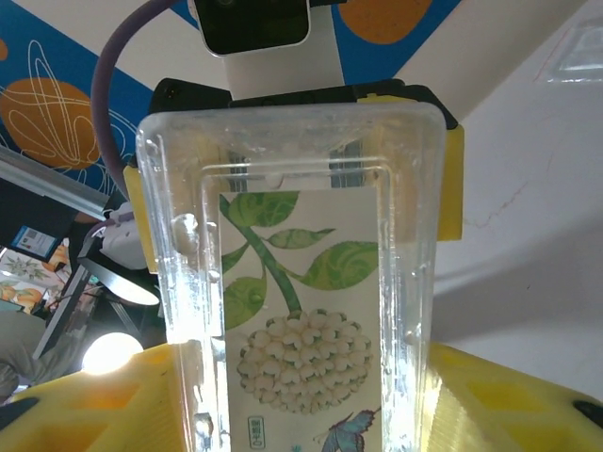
1. Camera distance of the spot at column 497, row 395?
Options: 18.9 centimeters | 11.5 centimeters | 7.0 centimeters | 4.3 centimeters
7.0 centimeters
2. With the spot at column 535, row 319 as zero, what's the depth of the spot at column 82, row 278?
Options: 21.2 centimeters | 39.5 centimeters
39.5 centimeters
3. Which one is deeper in the image, the spot at column 26, row 185 or the spot at column 364, row 235?
Options: the spot at column 26, row 185 | the spot at column 364, row 235
the spot at column 26, row 185
4. I'd like to know which is nearer the camera: the spot at column 89, row 55 or the spot at column 35, row 187.
Options: the spot at column 89, row 55 | the spot at column 35, row 187
the spot at column 89, row 55
5. I need the actual distance from the spot at column 26, row 185 to the spot at column 35, row 187, not the on-screen one. (in cm)
1.4 centimeters
6. If you measured straight from the spot at column 82, row 278 to the spot at column 89, row 55 with a ruler, what would you get?
Options: 47.0 centimeters | 33.2 centimeters | 66.4 centimeters | 23.5 centimeters
47.0 centimeters
